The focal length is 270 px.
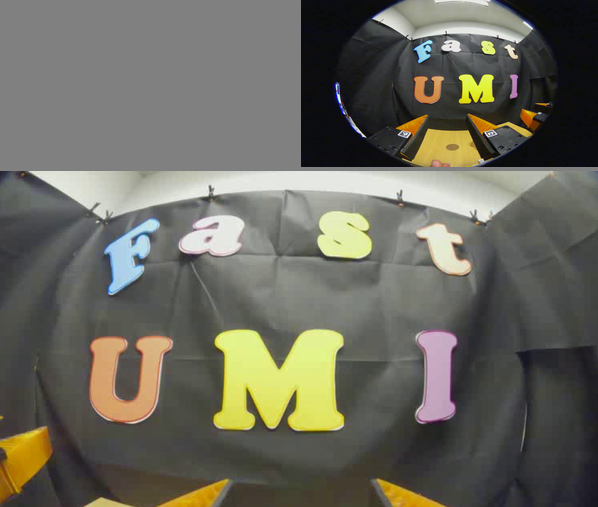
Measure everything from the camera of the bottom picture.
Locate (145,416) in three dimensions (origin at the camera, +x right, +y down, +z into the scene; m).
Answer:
(-0.428, 0.221, 0.616)

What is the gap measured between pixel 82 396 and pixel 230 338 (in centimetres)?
54.2

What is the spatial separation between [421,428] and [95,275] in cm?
120.7

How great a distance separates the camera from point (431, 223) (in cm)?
83.2

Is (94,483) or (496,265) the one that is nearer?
(94,483)

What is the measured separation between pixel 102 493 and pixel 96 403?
365 mm

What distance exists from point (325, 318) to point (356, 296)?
0.118 m

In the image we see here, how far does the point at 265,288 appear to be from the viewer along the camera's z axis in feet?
2.377

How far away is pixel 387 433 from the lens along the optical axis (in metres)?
0.631

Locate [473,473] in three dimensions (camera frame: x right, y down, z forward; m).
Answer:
(0.572, 0.445, 0.609)

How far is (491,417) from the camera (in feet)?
2.143

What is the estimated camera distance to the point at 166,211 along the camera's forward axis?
815 millimetres

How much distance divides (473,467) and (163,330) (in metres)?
1.064

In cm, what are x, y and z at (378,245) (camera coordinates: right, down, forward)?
(24.9, -35.7, 79.3)

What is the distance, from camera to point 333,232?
2.616 feet

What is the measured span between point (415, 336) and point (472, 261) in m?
0.450

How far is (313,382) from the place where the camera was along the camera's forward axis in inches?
25.79

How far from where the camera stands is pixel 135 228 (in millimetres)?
792

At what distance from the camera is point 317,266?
75.3 centimetres
